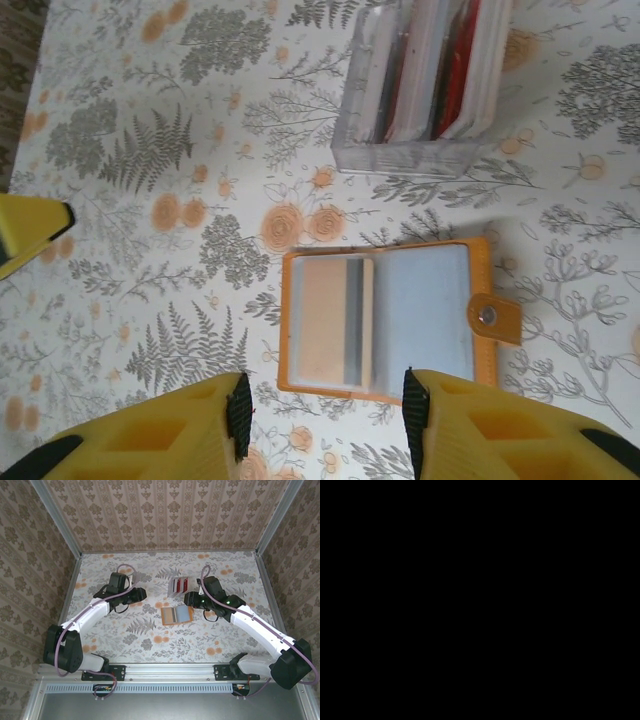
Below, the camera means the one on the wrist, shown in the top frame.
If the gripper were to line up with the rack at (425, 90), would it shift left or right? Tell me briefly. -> Easy: right.
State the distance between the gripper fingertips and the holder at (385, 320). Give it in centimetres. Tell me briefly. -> 17.4 cm away.
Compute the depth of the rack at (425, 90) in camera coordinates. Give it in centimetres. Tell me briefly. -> The depth is 21.3 cm.
